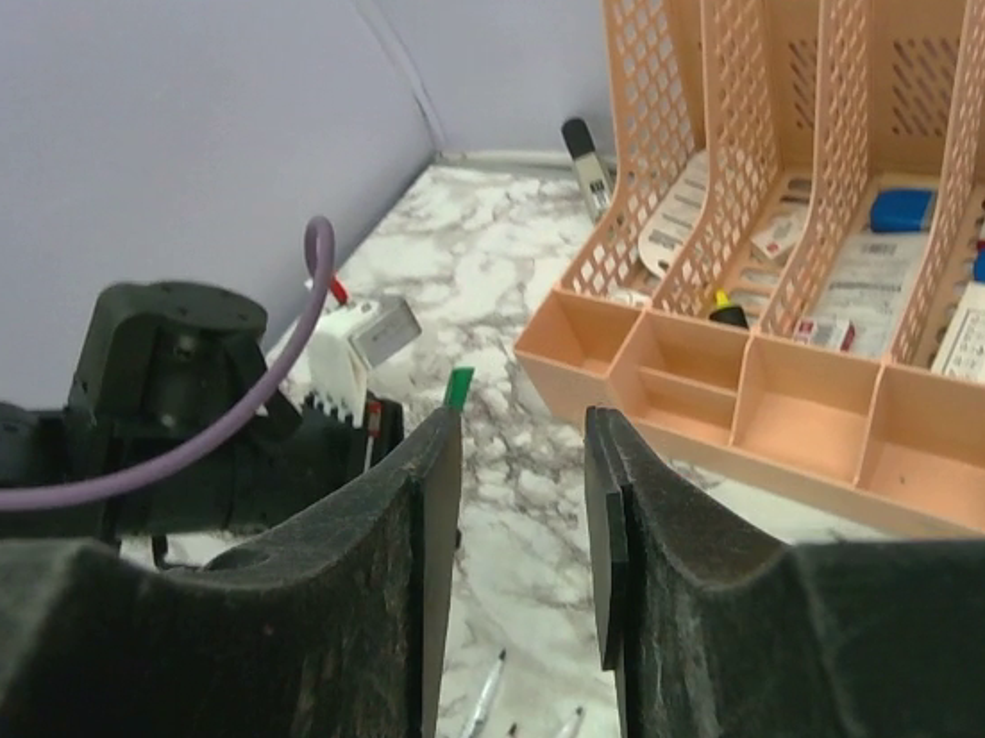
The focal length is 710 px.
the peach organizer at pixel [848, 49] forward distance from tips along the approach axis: 0.373 meters
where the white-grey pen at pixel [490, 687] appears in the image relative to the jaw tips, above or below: below
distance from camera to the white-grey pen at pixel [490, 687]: 0.452 meters
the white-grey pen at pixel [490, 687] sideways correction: left by 0.035 meters
